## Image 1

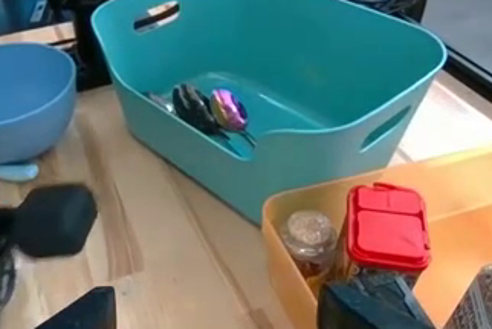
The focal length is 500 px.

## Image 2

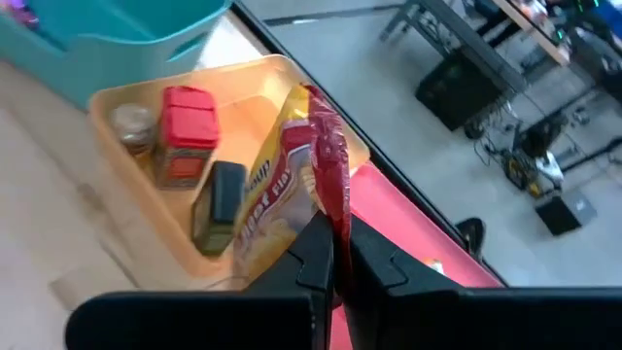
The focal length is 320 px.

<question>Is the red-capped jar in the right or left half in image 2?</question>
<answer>left</answer>
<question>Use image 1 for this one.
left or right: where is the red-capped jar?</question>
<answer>right</answer>
